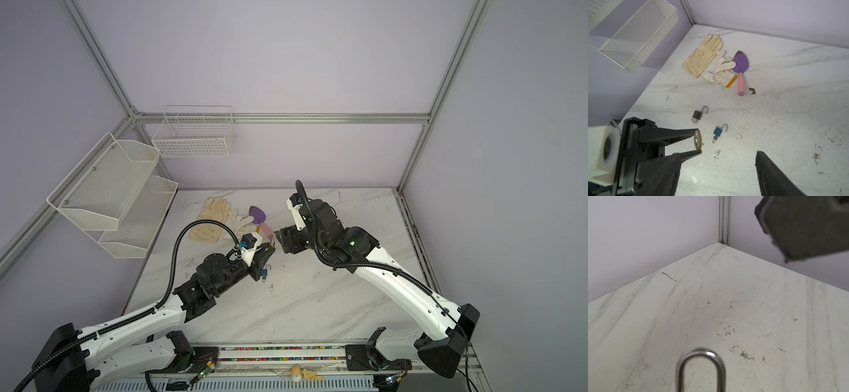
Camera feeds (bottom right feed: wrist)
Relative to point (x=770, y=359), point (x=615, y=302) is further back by 12.1 cm.
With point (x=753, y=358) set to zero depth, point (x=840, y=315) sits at 10.7 cm.
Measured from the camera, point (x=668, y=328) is 47.7 cm away.
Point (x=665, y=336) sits 45.8 cm from the camera.
